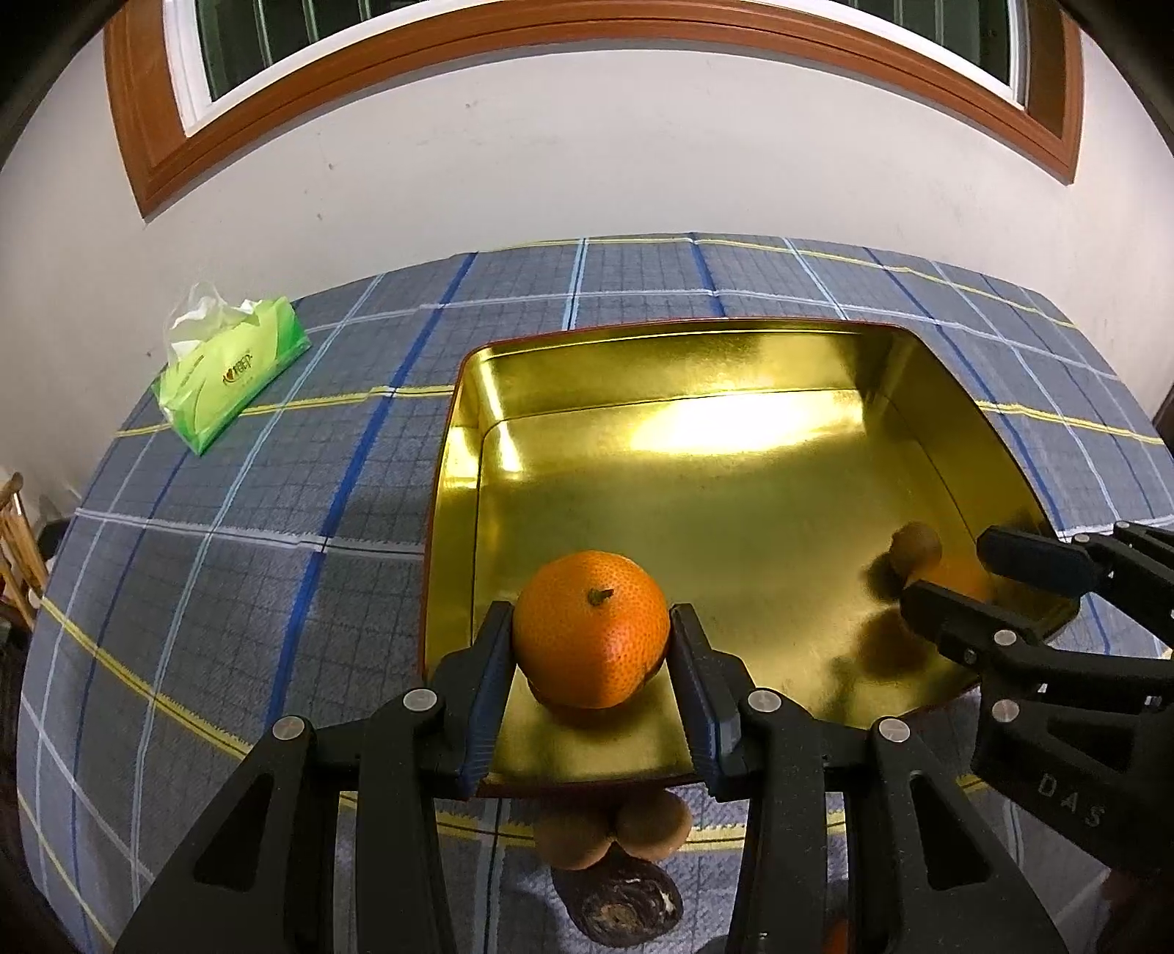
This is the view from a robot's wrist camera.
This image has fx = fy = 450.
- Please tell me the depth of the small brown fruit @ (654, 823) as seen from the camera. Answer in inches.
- 4.0 inches
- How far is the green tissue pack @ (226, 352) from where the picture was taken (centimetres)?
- 24.4 centimetres
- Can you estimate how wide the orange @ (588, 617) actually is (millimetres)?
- 37 millimetres
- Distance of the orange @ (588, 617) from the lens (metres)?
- 0.100 metres
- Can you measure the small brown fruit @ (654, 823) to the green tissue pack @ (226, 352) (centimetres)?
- 37.9 centimetres
